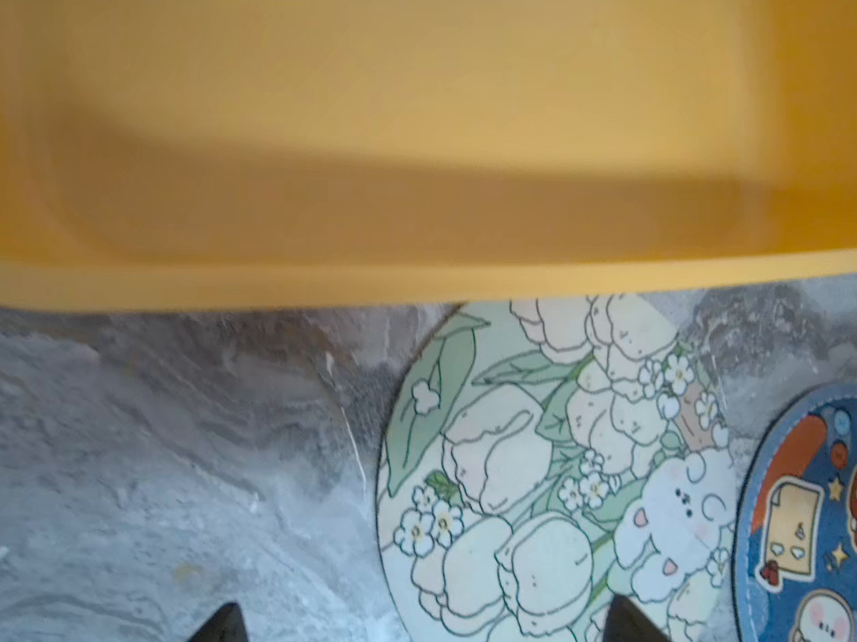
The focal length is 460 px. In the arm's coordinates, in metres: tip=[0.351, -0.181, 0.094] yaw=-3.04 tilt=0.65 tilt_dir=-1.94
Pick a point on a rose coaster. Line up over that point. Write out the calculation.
Rose coaster: at (557, 480)
Spot straight below the gripper: (357, 521)
Error right in the image ≈ 0.085 m
Error up in the image ≈ 0.009 m
Image right, in the arm's axes = (cos(yaw), sin(yaw)) = (cos(-3.04), sin(-3.04)) = (-0.995, -0.101)
Image up, in the arm's axes = (-sin(yaw), cos(yaw)) = (0.101, -0.995)
Move = error right × image right + error up × image up = 0.085 × (-0.995, -0.101) + 0.009 × (0.101, -0.995) = (-0.084, -0.018) m
Target = tip + move = (0.351, -0.181) + (-0.084, -0.018) = (0.267, -0.199) m
Length of the move = √((-0.084)² + (-0.018)²) = 0.086 m
Lined up before the move (within 0.02 m)? 0.086 ≥ 0.02, so no
